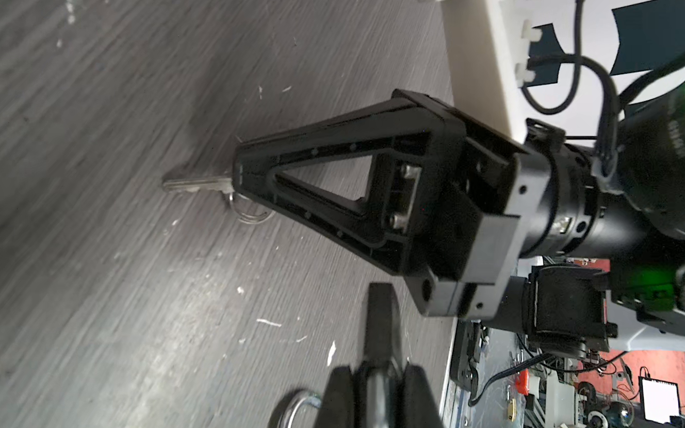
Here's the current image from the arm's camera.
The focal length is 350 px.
(1) I'd like the distance from the camera to point <453, 393>. Report lengths in mm. Say it as you would aloud.
Solution: three hundred ninety millimetres
(2) What's the camera's distance to point <414, 130> in mm? Say it as you would aloud.
Solution: one hundred twenty-four millimetres
(3) What distance is point <129, 176> from the camera at in mm? Say it as you would aloud.
Solution: one hundred twenty-four millimetres
(4) Can you tell me which is farther away, point <184, 321> or point <65, 415>?
Solution: point <184, 321>
